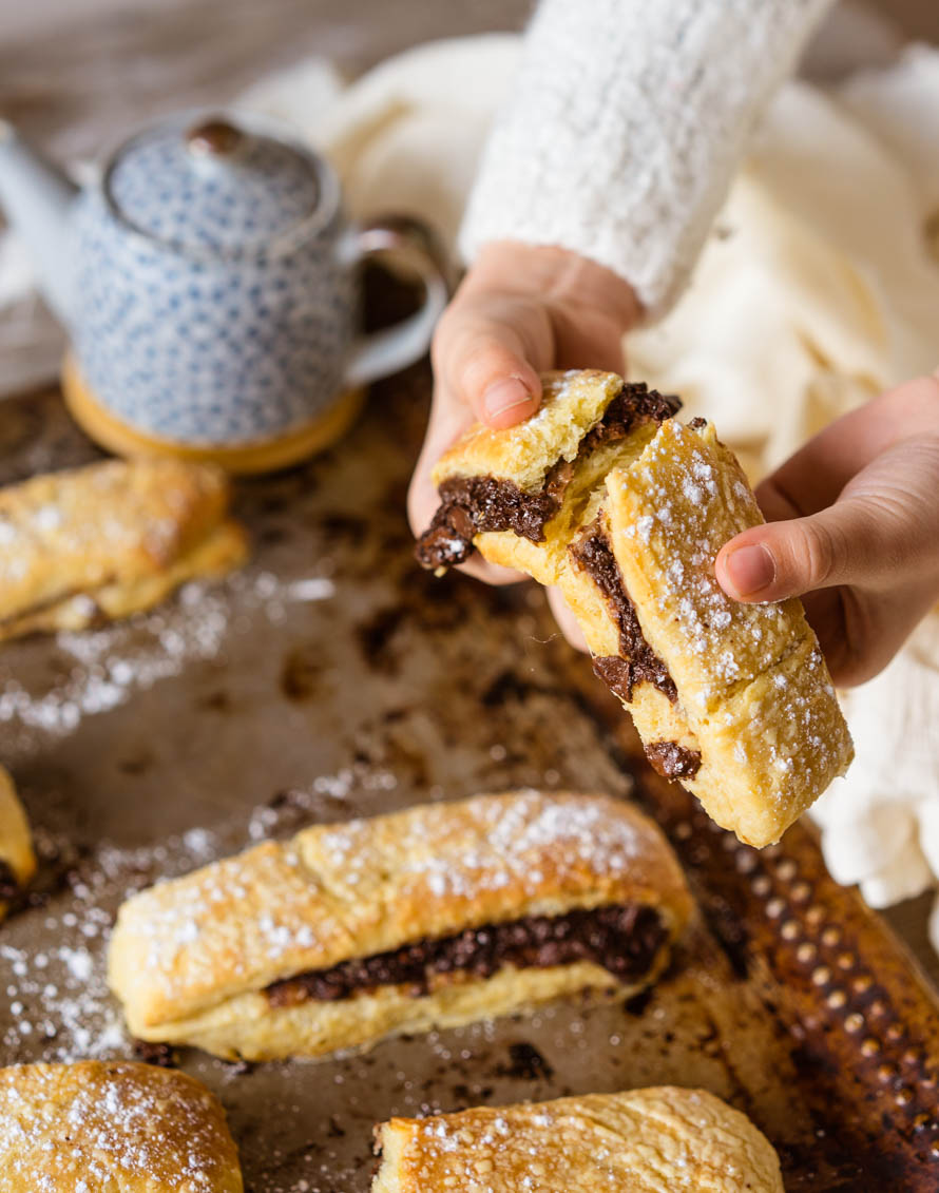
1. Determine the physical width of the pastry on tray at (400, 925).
5.1 cm.
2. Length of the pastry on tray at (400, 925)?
13.9 cm.
